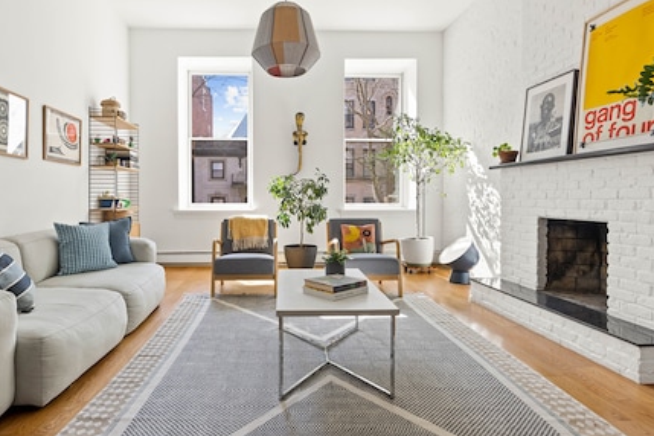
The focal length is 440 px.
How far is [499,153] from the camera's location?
4.27m

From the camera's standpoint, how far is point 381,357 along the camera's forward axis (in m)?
2.83

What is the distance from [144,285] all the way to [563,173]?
11.0 feet

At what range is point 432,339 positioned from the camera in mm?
3214

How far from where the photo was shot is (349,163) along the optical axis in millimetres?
6548

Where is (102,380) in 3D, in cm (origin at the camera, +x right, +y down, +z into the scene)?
(-127, 91, 239)

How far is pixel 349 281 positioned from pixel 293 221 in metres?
3.61

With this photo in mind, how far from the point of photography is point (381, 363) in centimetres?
273

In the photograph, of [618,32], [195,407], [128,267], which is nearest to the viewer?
[195,407]

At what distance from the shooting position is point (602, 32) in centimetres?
321

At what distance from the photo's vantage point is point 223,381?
241cm

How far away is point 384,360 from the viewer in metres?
2.78

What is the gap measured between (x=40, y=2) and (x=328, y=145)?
3779mm

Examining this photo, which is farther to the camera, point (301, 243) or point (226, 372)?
point (301, 243)

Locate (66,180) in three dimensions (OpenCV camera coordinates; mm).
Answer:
(-2615, -375, 4144)

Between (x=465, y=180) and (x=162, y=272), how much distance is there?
3910 mm

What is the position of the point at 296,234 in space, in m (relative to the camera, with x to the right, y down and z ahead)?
(-0.45, 0.22, 6.18)

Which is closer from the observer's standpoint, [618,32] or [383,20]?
[618,32]

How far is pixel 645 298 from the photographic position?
2850mm

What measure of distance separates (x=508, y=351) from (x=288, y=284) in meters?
1.51

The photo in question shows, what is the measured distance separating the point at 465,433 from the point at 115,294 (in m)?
2.23

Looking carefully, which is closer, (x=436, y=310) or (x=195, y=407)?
(x=195, y=407)

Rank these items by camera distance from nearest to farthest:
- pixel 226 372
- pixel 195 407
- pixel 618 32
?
pixel 195 407 < pixel 226 372 < pixel 618 32
